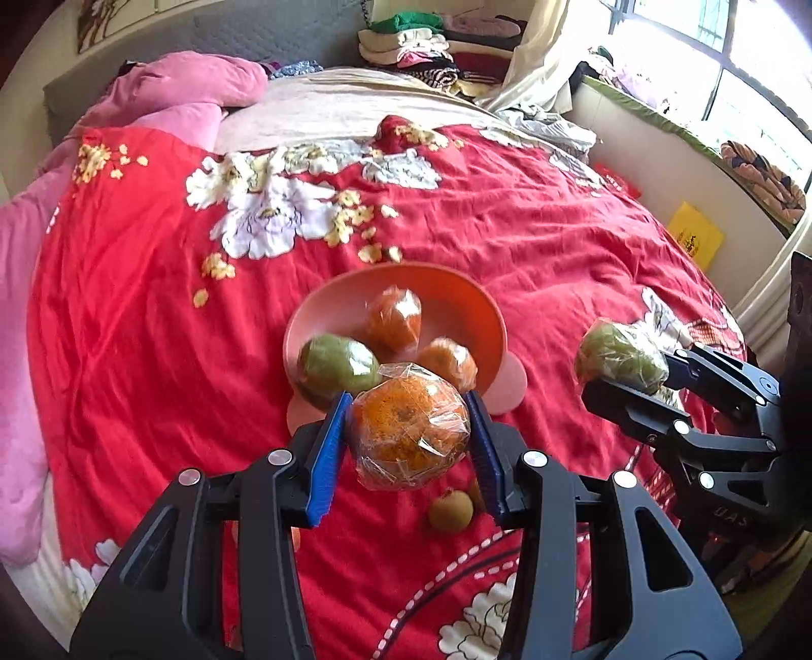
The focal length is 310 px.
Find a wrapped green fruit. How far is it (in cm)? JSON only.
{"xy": [335, 362], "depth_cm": 18.2}
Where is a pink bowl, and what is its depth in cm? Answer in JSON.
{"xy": [457, 304], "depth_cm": 23.9}
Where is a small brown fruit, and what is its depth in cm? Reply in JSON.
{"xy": [450, 511], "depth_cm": 15.3}
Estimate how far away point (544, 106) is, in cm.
133.7
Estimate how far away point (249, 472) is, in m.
0.068
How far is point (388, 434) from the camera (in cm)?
9.1
